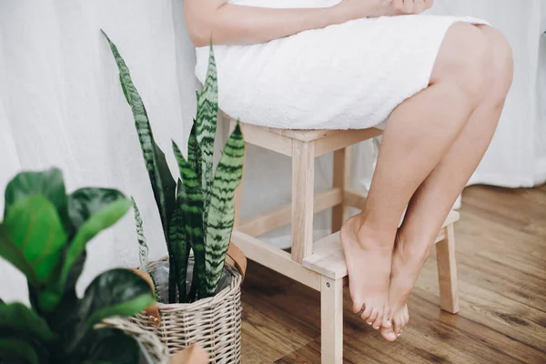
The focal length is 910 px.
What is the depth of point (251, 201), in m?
2.29
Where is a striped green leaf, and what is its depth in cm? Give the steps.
Position in the image: (148, 146)
Edges: (103, 31), (166, 238)
Span in the image = √((166 - 103)² + (238 - 31)²) = 216 px
Actual span ≈ 39.1 cm
Distance = focal length · actual span / span in the image = 910 · 39.1 / 216 = 164.7 cm
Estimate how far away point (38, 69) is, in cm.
174.0
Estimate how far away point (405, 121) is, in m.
1.67
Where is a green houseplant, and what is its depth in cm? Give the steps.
Position in the image: (193, 226)
Edges: (103, 32), (215, 362)
Span in the image = √((215 - 103)² + (362 - 32)²) = 348 px
Actual span ≈ 61.8 cm
Distance = focal length · actual span / span in the image = 910 · 61.8 / 348 = 161.6 cm
